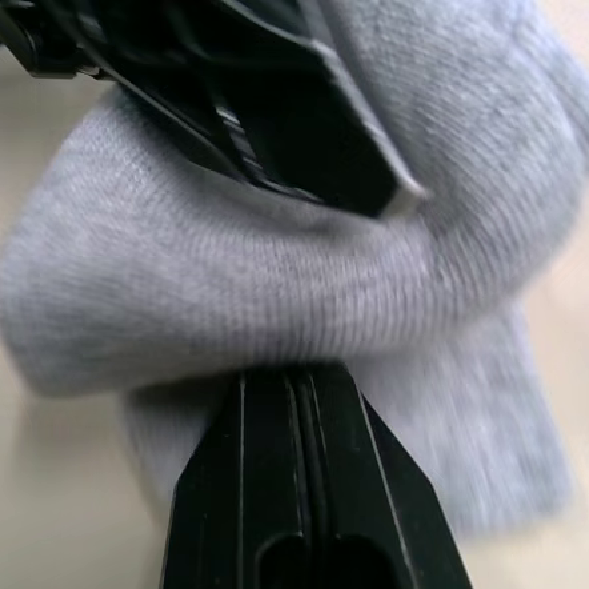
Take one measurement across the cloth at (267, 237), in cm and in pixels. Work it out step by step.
True size ≈ 7.4 cm
Edges: (27, 206), (535, 273)
Apparent size = √((535 − 27)² + (273 − 206)²) = 512 px
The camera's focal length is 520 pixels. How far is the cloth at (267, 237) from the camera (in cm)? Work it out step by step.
Distance = focal length × true size ÷ apparent size = 520 × 7.4 ÷ 512 = 7.5 cm
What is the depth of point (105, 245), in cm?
7.3
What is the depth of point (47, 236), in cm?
7.4
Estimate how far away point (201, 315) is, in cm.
7.3
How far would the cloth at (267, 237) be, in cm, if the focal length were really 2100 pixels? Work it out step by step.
Distance = focal length × true size ÷ apparent size = 2100 × 7.4 ÷ 512 = 30.4 cm
